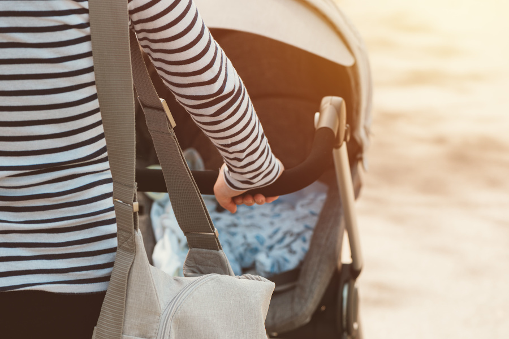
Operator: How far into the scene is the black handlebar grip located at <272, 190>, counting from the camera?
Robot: 1.39 m
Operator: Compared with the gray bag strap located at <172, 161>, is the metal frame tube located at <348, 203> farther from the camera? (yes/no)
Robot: yes
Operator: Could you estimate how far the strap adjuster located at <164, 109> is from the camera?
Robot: 1.20 m
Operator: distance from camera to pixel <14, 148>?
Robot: 1.04 m
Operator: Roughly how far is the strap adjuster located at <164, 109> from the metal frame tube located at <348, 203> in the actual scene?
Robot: 0.73 m
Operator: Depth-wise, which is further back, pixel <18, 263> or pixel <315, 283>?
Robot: pixel <315, 283>
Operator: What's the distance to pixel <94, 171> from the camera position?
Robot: 1.08 m
